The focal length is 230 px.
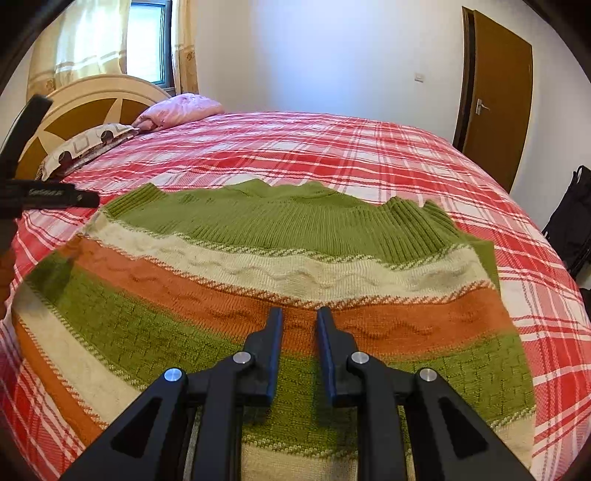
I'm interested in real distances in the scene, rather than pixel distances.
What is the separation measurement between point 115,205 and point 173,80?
189.9 centimetres

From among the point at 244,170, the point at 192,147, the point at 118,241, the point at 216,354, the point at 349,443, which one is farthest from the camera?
the point at 192,147

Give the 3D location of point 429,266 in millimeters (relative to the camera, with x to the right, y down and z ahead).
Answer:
(90, 8, 136)

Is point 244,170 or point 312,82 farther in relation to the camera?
point 312,82

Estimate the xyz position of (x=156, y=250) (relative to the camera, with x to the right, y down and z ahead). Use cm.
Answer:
(-10.7, -0.4, 14.9)

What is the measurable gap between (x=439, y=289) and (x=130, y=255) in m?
0.221

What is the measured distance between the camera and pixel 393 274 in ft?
0.455

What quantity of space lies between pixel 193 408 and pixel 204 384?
1.0cm

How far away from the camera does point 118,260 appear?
137 millimetres

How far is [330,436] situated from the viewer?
0.252 ft

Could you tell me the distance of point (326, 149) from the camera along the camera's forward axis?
1.362 ft

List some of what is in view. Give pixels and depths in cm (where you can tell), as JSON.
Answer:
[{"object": "headboard", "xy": [92, 100]}, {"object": "sweater", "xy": [281, 266], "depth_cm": 14.3}]

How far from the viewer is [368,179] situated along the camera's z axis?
312 millimetres

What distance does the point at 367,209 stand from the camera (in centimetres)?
20.5

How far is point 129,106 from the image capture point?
981 mm

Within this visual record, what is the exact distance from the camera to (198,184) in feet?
0.979

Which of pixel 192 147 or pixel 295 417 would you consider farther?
pixel 192 147

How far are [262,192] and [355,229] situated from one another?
0.125 meters
